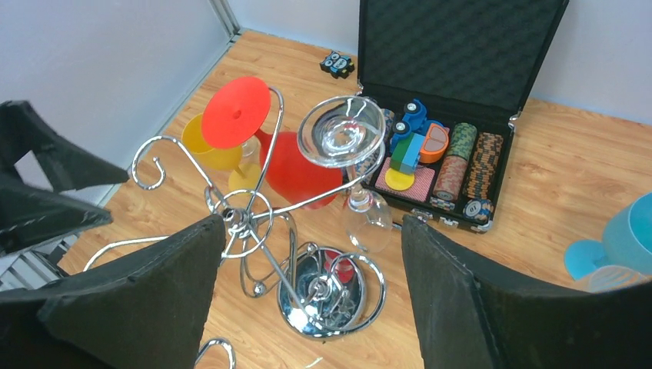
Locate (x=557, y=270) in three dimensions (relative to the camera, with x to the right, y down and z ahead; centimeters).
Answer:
(34.8, 13.0, 48.3)

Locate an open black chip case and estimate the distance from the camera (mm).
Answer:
(454,54), 555 mm

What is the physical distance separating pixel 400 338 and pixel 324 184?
27.2cm

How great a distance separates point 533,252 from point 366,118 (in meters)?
0.412

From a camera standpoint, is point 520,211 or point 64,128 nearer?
point 520,211

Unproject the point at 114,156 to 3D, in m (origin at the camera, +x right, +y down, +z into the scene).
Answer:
(-0.501, -0.063, 0.790)

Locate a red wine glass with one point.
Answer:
[296, 169]

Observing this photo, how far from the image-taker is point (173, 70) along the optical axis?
83.3 centimetres

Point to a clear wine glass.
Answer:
(341, 133)

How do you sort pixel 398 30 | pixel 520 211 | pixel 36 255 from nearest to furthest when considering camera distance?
pixel 520 211
pixel 398 30
pixel 36 255

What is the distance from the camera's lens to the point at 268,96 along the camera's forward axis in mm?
285

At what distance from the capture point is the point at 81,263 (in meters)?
0.657

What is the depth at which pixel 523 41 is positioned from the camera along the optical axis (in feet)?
1.630

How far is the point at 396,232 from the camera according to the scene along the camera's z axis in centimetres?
55.6

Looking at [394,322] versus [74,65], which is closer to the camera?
[394,322]

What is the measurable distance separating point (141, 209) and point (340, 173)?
1.626 ft

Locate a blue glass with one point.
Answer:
(627,237)

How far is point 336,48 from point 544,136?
0.479 meters

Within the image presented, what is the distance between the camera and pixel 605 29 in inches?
18.62

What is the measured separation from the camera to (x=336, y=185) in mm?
401

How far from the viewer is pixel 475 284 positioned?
0.074 meters
